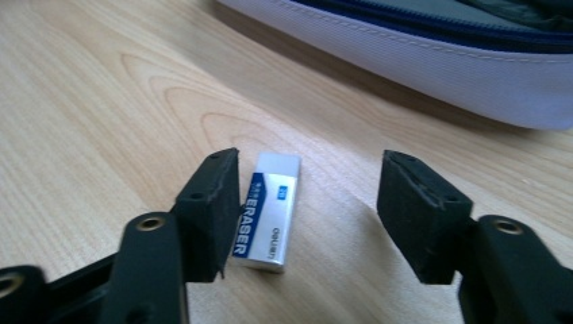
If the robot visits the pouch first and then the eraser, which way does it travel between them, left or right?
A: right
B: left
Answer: B: left
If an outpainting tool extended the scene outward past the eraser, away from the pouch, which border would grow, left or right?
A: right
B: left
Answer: B: left
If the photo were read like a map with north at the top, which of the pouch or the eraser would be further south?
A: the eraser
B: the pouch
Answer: A: the eraser
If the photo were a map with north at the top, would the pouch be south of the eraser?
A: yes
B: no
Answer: B: no
